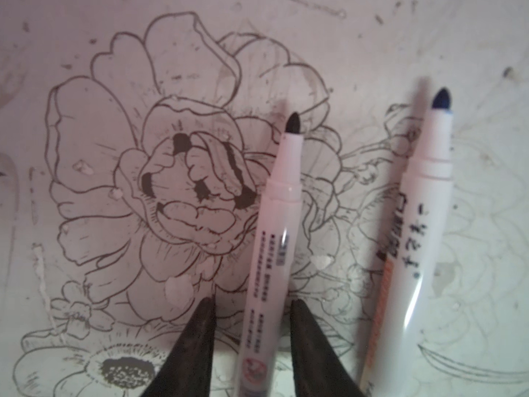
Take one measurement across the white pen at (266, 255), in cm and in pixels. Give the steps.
Real size ≈ 1.4 cm
Edge pixels: (252, 253), (293, 259)
Apparent size = sqrt((293 - 252)^2 + (259 - 253)^2) = 41 px
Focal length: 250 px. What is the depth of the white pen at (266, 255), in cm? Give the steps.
Distance from the camera = focal length * real size / apparent size = 250 * 1.4 / 41 = 8.5 cm
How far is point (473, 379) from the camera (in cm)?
9.7
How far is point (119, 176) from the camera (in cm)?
8.9
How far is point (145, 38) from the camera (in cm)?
8.1
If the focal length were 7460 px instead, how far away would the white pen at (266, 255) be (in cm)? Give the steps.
Distance from the camera = focal length * real size / apparent size = 7460 * 1.4 / 41 = 254.7 cm
